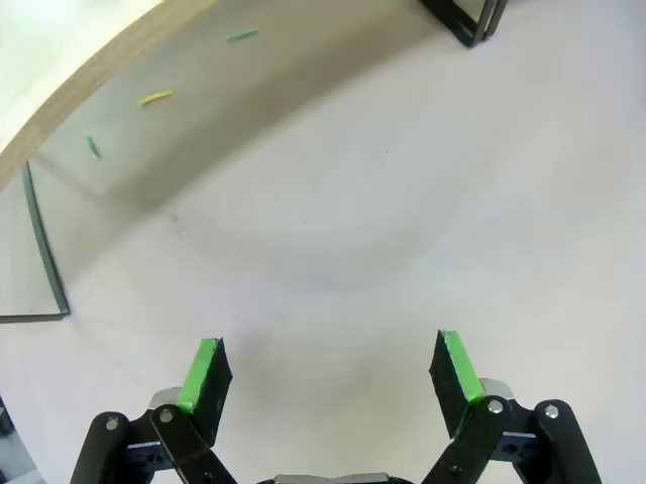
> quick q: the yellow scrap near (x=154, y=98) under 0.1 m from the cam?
no
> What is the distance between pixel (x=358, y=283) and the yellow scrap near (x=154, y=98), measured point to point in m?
Around 0.223 m.
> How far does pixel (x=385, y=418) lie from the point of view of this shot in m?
Pixel (x=385, y=418) sits about 0.224 m away.
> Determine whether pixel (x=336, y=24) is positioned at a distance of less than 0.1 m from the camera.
no
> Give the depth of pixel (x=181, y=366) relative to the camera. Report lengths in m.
The camera is 0.245 m from pixel (x=181, y=366).
